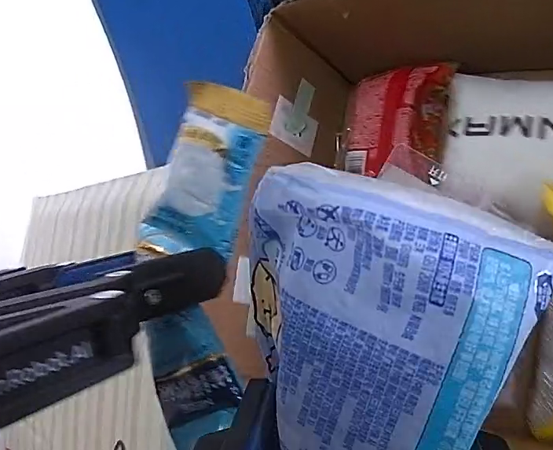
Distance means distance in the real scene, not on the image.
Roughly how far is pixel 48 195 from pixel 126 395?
0.444 meters

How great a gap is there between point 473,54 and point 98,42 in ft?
2.851

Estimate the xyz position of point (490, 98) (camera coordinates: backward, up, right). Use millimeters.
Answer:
(-267, 80, 128)

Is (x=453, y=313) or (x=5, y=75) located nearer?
(x=453, y=313)

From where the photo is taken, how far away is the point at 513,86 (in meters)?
0.261

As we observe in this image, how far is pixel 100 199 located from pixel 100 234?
2.13 inches

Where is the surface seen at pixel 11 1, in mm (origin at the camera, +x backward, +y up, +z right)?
(-762, 438, -530)

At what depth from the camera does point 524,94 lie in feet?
0.830

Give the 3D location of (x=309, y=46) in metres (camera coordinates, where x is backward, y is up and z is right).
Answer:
(-0.325, 0.127, 0.020)

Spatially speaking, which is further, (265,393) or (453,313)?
(265,393)

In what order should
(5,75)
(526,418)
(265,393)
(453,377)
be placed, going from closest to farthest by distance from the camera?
(453,377), (265,393), (526,418), (5,75)

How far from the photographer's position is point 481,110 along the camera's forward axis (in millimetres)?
267

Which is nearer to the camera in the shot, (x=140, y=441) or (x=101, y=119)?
(x=140, y=441)

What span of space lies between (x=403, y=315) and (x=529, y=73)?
259 millimetres

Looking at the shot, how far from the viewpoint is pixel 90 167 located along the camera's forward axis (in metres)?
0.927

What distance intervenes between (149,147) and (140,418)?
2.135 feet

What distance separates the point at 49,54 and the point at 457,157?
0.857 metres

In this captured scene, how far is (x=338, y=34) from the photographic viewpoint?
0.303m

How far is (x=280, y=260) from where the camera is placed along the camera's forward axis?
0.102 m

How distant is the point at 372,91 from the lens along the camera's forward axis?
0.333 metres

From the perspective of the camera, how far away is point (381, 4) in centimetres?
26.4

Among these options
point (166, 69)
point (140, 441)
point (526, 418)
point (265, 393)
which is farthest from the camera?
point (166, 69)

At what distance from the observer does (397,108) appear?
311 mm
